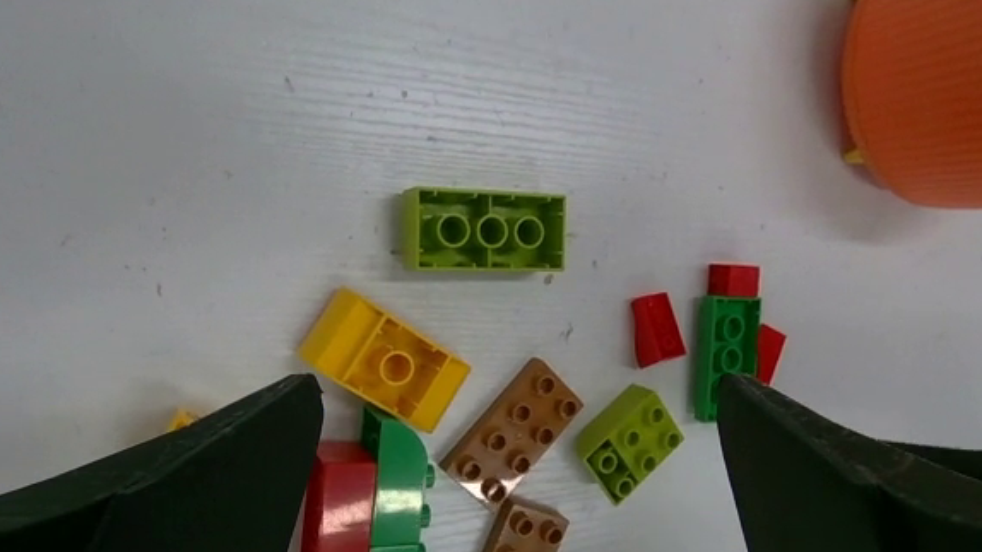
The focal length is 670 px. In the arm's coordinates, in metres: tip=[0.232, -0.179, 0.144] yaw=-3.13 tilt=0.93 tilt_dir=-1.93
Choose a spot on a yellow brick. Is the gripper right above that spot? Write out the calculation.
Yellow brick: pixel (385, 358)
Going straight down, the gripper lands at: (388, 345)
Error right in the picture ~ -0.002 m
Error up in the picture ~ -0.004 m
Picture right, in the arm's axes = (cos(yaw), sin(yaw)) = (cos(-3.13), sin(-3.13)) = (-1.000, -0.012)
Picture up, in the arm's axes = (-sin(yaw), cos(yaw)) = (0.012, -1.000)
Move = error right * picture right + error up * picture up = -0.002 * (-1.000, -0.012) + (-0.004) * (0.012, -1.000) = (0.002, 0.004) m
New position = tip + move = (0.232, -0.179) + (0.002, 0.004) = (0.234, -0.175) m
Distance to move = sqrt(0.002**2 + 0.004**2) = 0.004 m
Lined up (within 0.02 m)? 0.004 < 0.02, so yes
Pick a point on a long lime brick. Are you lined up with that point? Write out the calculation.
Long lime brick: pixel (485, 228)
Going straight down, the gripper lands at: (388, 345)
Error right in the picture ~ 0.042 m
Error up in the picture ~ 0.047 m
Picture right, in the arm's axes = (cos(yaw), sin(yaw)) = (cos(-3.13), sin(-3.13)) = (-1.000, -0.012)
Picture up, in the arm's axes = (-sin(yaw), cos(yaw)) = (0.012, -1.000)
Move = error right * picture right + error up * picture up = 0.042 * (-1.000, -0.012) + 0.047 * (0.012, -1.000) = (-0.041, -0.048) m
New position = tip + move = (0.232, -0.179) + (-0.041, -0.048) = (0.191, -0.227) m
Distance to move = sqrt((-0.041)**2 + (-0.048)**2) = 0.063 m
Lined up (within 0.02 m)? 0.063 >= 0.02, so no
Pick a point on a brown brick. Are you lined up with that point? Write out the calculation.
Brown brick: pixel (515, 429)
Going straight down, the gripper lands at: (388, 345)
Error right in the picture ~ 0.058 m
Error up in the picture ~ -0.040 m
Picture right, in the arm's axes = (cos(yaw), sin(yaw)) = (cos(-3.13), sin(-3.13)) = (-1.000, -0.012)
Picture up, in the arm's axes = (-sin(yaw), cos(yaw)) = (0.012, -1.000)
Move = error right * picture right + error up * picture up = 0.058 * (-1.000, -0.012) + (-0.040) * (0.012, -1.000) = (-0.058, 0.039) m
New position = tip + move = (0.232, -0.179) + (-0.058, 0.039) = (0.174, -0.140) m
Distance to move = sqrt((-0.058)**2 + 0.039**2) = 0.070 m
Lined up (within 0.02 m)? 0.070 >= 0.02, so no
